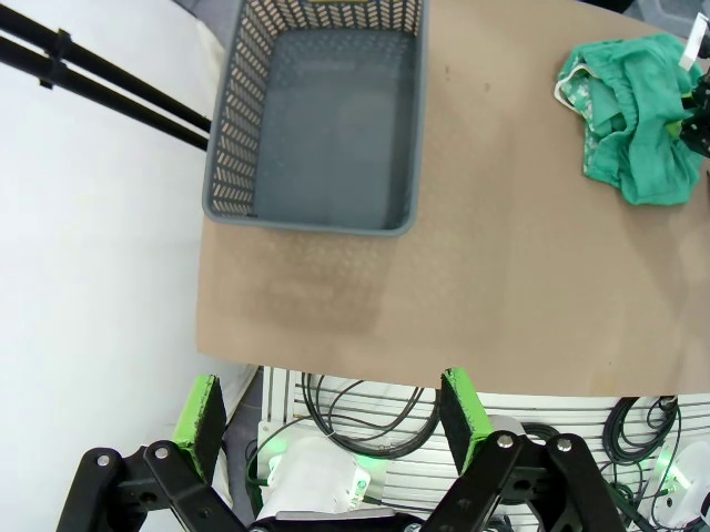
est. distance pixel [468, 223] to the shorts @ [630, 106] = 26.4 cm
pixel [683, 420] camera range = 59.4 cm
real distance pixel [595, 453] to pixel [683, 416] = 23.1 cm
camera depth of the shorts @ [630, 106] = 38.0 cm
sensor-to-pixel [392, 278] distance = 51.1 cm
